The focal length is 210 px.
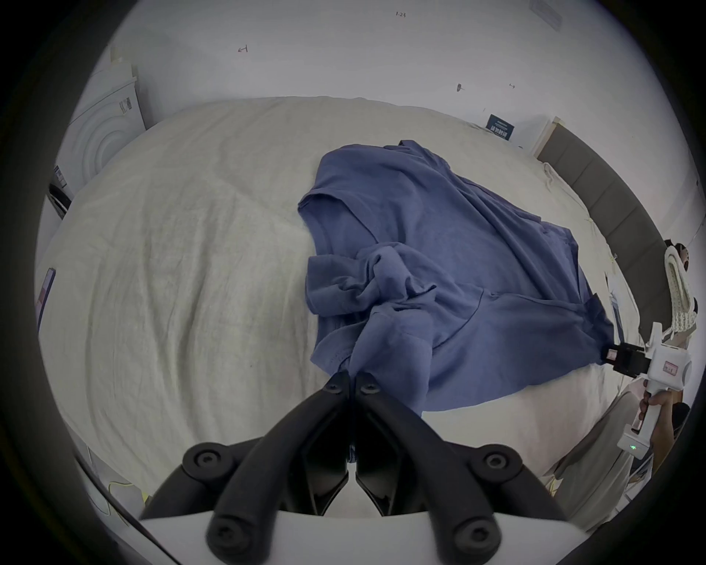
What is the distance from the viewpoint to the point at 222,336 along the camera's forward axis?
0.158m

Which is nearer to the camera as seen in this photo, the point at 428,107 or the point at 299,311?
the point at 299,311

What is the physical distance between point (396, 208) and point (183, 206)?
11.87 inches

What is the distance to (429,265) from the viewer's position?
0.189m

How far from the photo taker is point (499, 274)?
23.2 cm

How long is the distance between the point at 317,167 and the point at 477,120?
1041 mm

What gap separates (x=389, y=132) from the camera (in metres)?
0.414

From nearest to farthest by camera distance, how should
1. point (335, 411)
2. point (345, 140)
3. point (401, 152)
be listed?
1. point (335, 411)
2. point (401, 152)
3. point (345, 140)

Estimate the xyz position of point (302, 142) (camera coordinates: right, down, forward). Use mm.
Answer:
(-98, -269, 331)

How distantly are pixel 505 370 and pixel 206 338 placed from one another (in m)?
0.299

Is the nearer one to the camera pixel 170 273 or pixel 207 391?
pixel 207 391

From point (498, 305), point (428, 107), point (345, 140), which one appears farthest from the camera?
point (428, 107)

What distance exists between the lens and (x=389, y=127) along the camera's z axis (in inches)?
17.34

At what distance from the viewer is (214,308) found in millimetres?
168

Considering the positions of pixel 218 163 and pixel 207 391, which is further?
pixel 218 163

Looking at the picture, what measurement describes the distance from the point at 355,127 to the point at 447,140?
0.892 ft

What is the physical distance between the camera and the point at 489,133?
694 millimetres

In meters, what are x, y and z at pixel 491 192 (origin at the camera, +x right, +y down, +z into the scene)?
(0.270, -0.178, 0.326)

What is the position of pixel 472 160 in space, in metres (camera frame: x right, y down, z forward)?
(0.303, -0.314, 0.418)

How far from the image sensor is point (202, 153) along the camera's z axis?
11.52 inches

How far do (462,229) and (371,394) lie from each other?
0.258 metres

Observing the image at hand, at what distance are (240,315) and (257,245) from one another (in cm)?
7.9

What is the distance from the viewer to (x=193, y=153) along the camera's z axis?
0.956 feet
